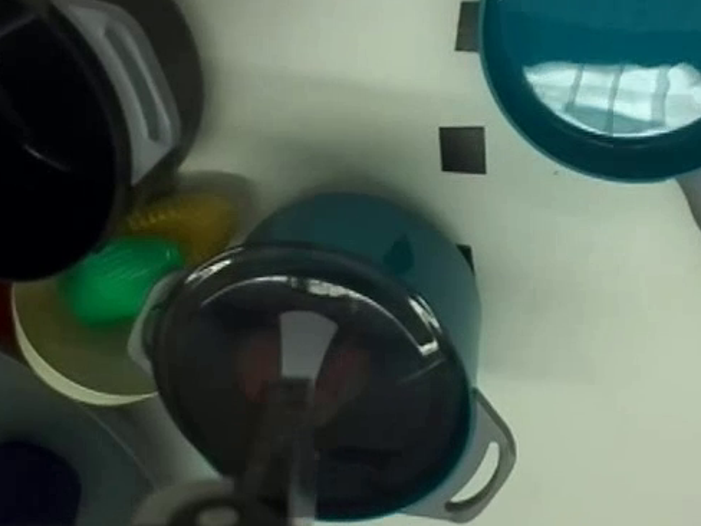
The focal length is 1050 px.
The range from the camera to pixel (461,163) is 42 cm.
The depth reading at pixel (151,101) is 34 cm.
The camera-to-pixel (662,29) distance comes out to 38 cm.
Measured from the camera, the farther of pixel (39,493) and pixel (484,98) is pixel (39,493).
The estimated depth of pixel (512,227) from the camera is 43 cm.
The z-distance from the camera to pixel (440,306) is 37 cm.
